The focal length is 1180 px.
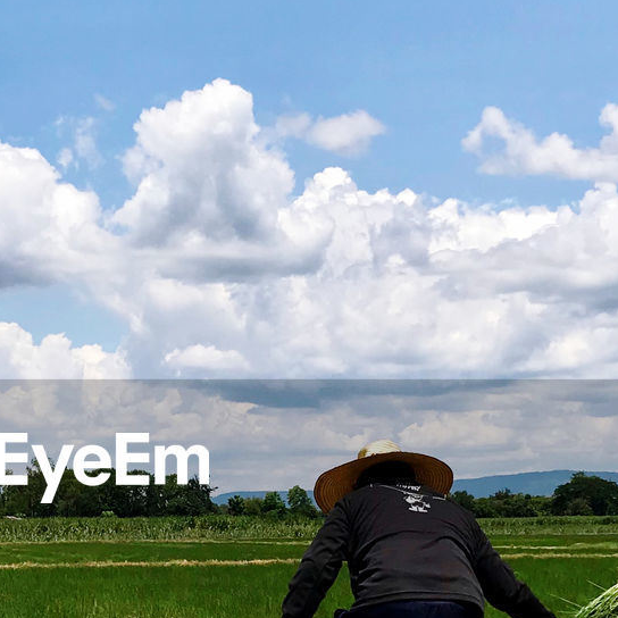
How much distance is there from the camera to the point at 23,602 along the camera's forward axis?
19.5 meters

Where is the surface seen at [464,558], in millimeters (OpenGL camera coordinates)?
(732, -1189, -5614)

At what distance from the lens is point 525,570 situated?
104ft

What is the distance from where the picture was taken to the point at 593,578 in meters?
29.1

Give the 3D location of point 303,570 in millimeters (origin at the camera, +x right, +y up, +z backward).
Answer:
(-21, -1256, -5572)

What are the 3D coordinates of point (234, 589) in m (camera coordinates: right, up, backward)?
(-1.49, -5.71, -23.51)

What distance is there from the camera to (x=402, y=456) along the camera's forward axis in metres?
6.16

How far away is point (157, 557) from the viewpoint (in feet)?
151

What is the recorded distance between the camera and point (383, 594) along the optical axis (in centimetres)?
538

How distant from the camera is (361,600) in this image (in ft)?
17.9

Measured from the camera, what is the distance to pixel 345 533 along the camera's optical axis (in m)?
5.75

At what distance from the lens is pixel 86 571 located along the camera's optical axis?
31384mm
